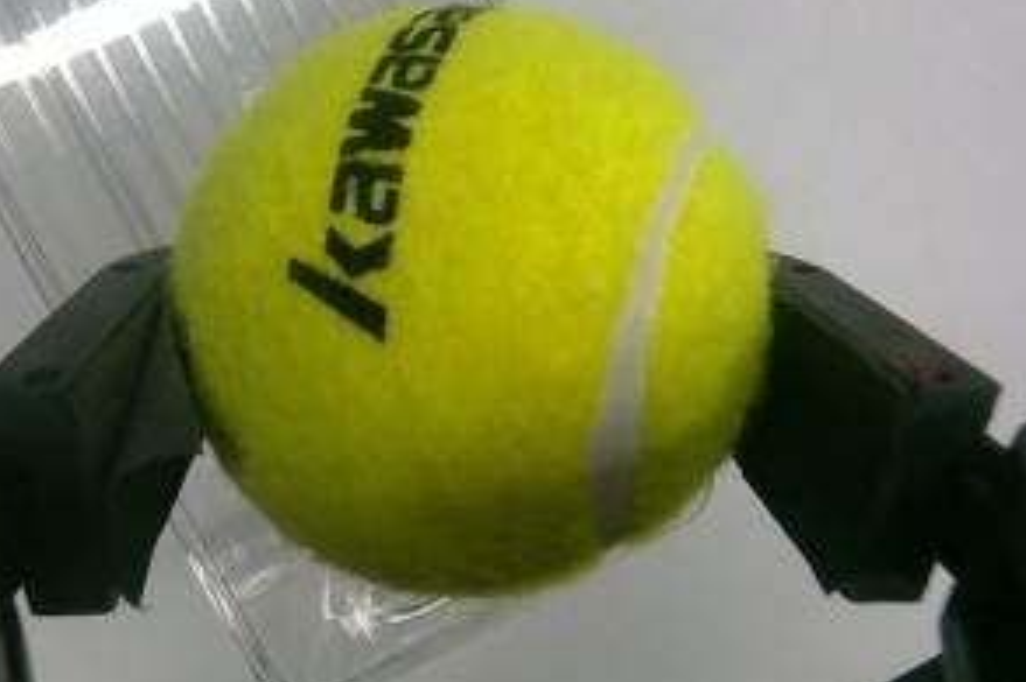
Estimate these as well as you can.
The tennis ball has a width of seven centimetres.
